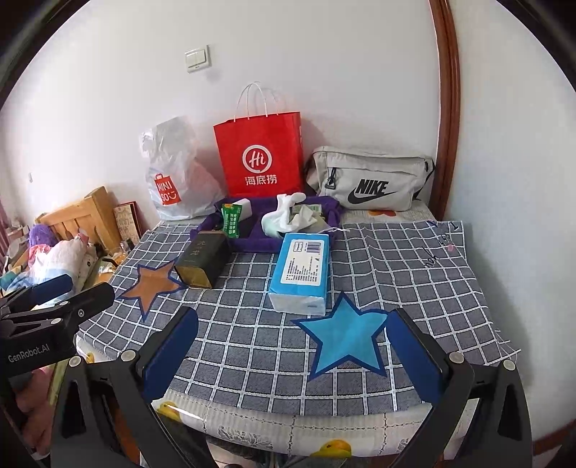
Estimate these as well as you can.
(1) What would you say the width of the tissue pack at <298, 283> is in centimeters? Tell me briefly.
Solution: 9.0cm wide.
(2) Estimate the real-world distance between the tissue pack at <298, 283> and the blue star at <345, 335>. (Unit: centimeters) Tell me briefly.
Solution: I get 11.2cm.
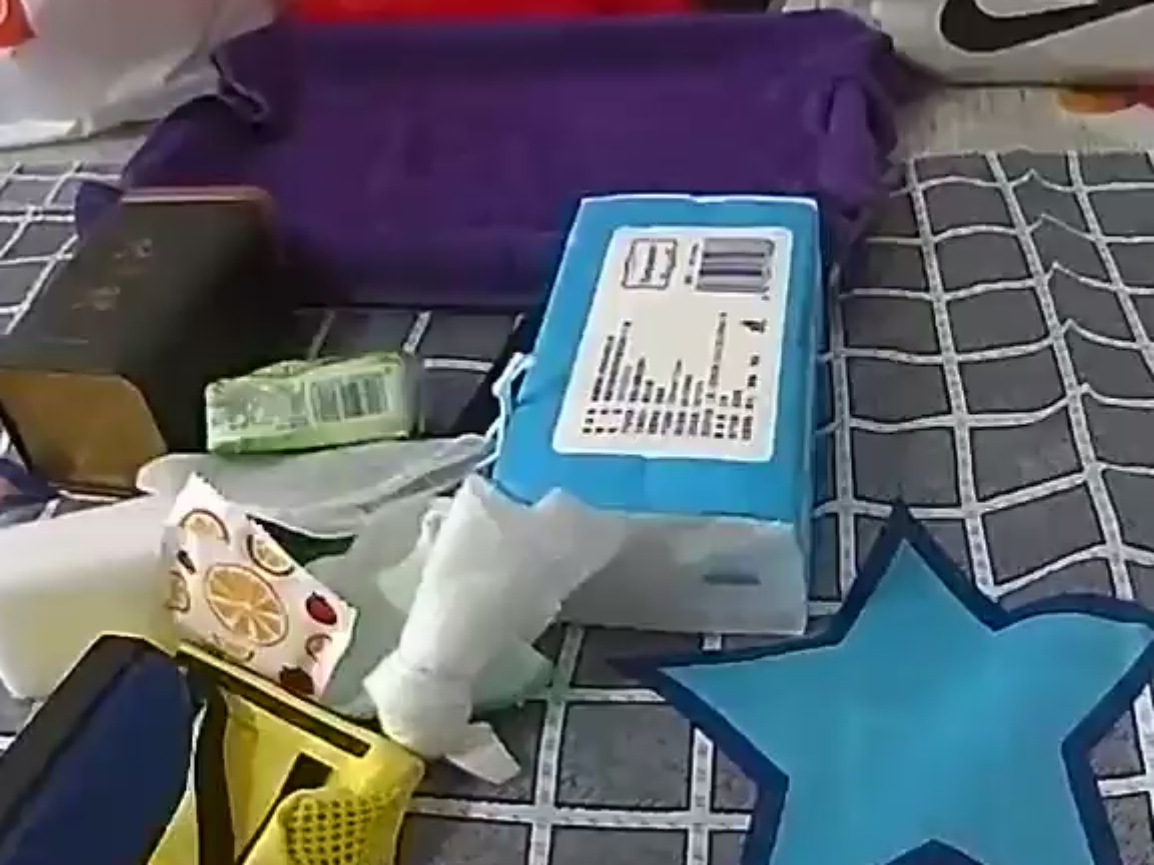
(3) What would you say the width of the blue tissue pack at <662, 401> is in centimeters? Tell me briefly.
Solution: 9.3cm wide.
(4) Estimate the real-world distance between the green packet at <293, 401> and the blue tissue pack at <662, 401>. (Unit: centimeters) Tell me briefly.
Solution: I get 13.3cm.
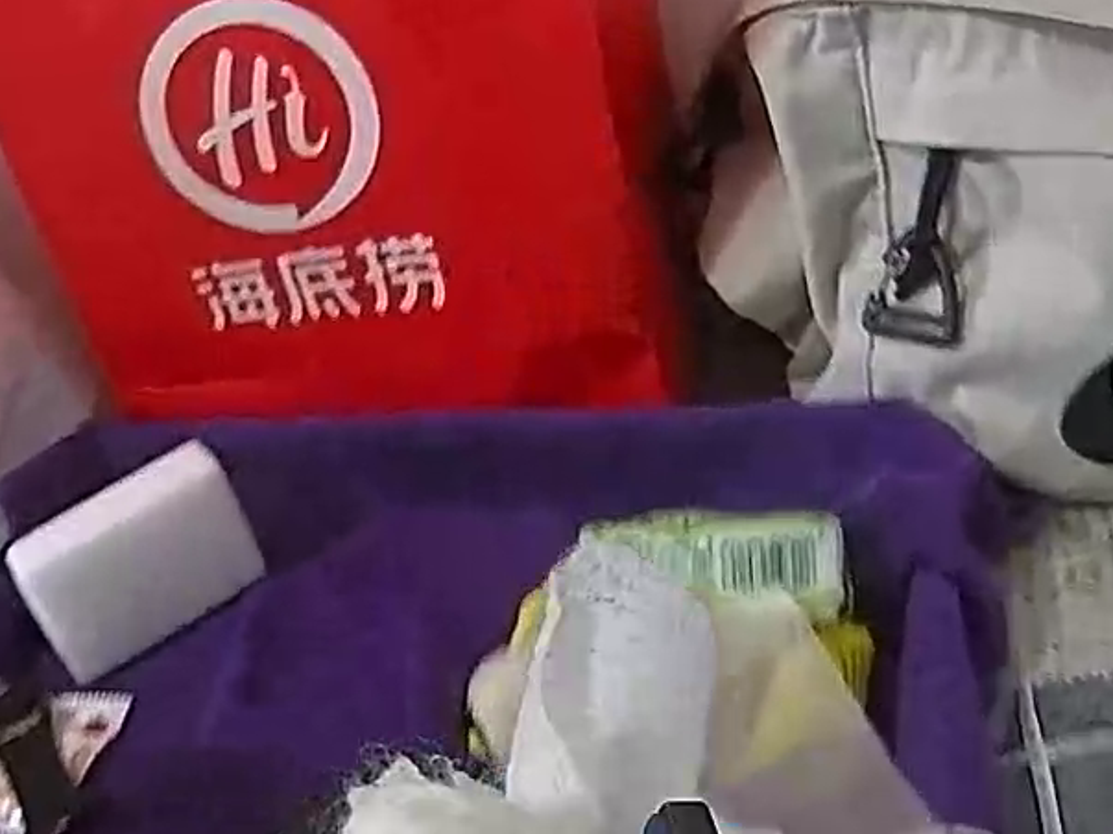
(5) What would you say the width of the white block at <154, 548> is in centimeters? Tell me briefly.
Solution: 5.6cm wide.
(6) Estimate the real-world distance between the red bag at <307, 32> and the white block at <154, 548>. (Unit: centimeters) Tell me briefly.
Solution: I get 17.9cm.
